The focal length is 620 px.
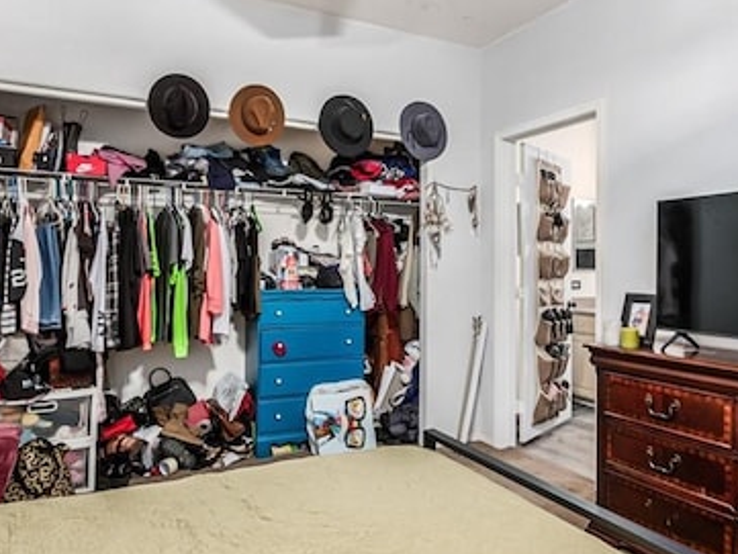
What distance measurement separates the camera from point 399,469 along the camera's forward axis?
6.21ft

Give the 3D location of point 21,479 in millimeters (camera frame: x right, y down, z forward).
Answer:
(-1575, 926, 3086)

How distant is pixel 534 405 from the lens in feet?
14.1

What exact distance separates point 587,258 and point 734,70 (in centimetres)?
309

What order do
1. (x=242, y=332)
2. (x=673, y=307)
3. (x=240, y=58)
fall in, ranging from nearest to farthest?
(x=673, y=307), (x=240, y=58), (x=242, y=332)

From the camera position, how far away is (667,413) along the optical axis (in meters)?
2.31

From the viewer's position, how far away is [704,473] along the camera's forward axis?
2.16 m

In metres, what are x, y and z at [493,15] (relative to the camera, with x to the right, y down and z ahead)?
(0.77, -1.60, 3.68)

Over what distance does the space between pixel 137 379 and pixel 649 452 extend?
9.96ft

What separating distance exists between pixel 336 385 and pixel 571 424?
1939 millimetres

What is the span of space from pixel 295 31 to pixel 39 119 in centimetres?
146

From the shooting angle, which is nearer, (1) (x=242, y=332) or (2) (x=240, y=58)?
(2) (x=240, y=58)

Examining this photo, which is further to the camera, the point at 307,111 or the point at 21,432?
the point at 307,111

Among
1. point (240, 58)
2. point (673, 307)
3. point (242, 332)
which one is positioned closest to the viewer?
point (673, 307)

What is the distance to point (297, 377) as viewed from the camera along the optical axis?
398cm

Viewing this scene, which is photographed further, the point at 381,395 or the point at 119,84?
the point at 381,395

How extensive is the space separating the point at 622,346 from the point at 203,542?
1934 millimetres

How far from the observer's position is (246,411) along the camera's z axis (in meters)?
4.07

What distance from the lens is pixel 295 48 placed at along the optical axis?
372cm

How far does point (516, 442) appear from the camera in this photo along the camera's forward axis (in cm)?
415

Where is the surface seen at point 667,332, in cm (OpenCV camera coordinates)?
(141, 26, 279)

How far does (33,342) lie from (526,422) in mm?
3013

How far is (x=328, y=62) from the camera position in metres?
3.81
